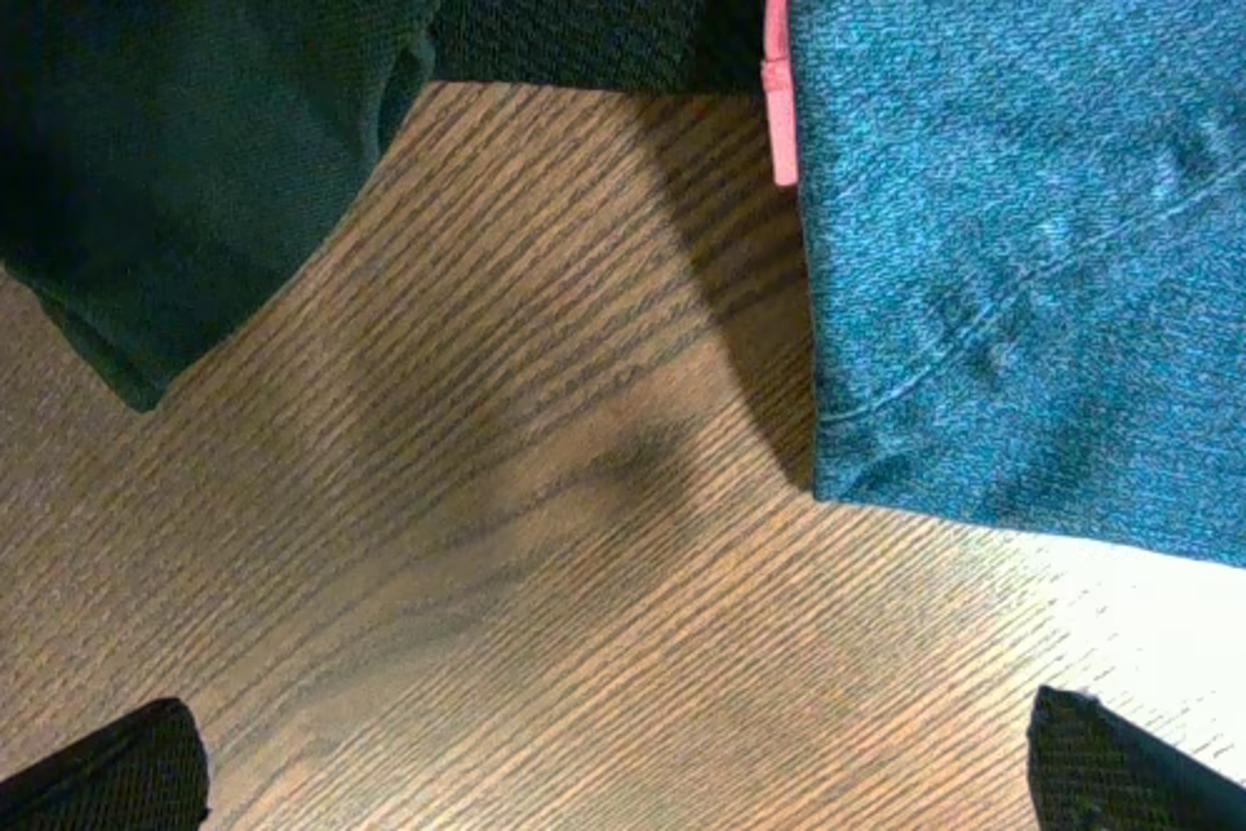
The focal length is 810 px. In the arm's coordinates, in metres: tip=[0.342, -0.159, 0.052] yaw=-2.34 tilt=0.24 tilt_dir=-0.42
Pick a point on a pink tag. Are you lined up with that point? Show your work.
Pink tag: at (781, 46)
Going straight down, the gripper lands at: (617, 566)
Error right in the picture ≈ 0.024 m
Error up in the picture ≈ 0.084 m
Picture right, in the arm's axes = (cos(yaw), sin(yaw)) = (cos(-2.34), sin(-2.34)) = (-0.696, -0.718)
Picture up, in the arm's axes = (-sin(yaw), cos(yaw)) = (0.718, -0.696)
Move = error right * picture right + error up * picture up = 0.024 * (-0.696, -0.718) + 0.084 * (0.718, -0.696) = (0.044, -0.076) m
Goal = tip + move = (0.342, -0.159) + (0.044, -0.076) = (0.386, -0.235) m
Length of the move = sqrt(0.044^2 + (-0.076)^2) = 0.088 m
Lined up (within 0.02 m)? 0.088 >= 0.02, so no
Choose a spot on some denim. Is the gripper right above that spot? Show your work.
Denim: at (1099, 171)
Going straight down, the gripper lands at: (617, 566)
Error right in the picture ≈ 0.071 m
Error up in the picture ≈ 0.069 m
Picture right, in the arm's axes = (cos(yaw), sin(yaw)) = (cos(-2.34), sin(-2.34)) = (-0.696, -0.718)
Picture up, in the arm's axes = (-sin(yaw), cos(yaw)) = (0.718, -0.696)
Move = error right * picture right + error up * picture up = 0.071 * (-0.696, -0.718) + 0.069 * (0.718, -0.696) = (0.000, -0.099) m
Goal = tip + move = (0.342, -0.159) + (0.000, -0.099) = (0.342, -0.258) m
Length of the move = sqrt(0.000^2 + (-0.099)^2) = 0.099 m
Lined up (within 0.02 m)? 0.099 >= 0.02, so no
